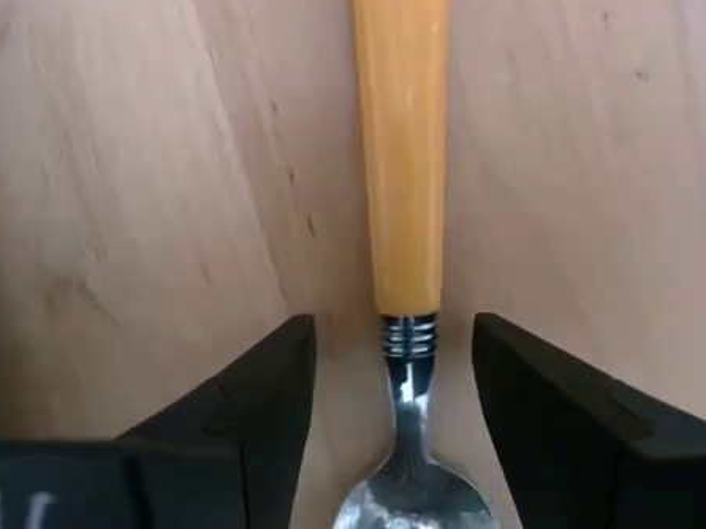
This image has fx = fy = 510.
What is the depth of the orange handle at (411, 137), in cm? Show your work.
Actual size ≈ 1.4 cm
Endpoints: (364, 137), (444, 137)
Apparent size = 444 - 364 = 80 px
Distance = focal length × actual size / apparent size = 510 × 1.4 / 80 = 8.9 cm
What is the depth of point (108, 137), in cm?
9.0
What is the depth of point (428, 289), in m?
0.095
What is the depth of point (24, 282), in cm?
9.3
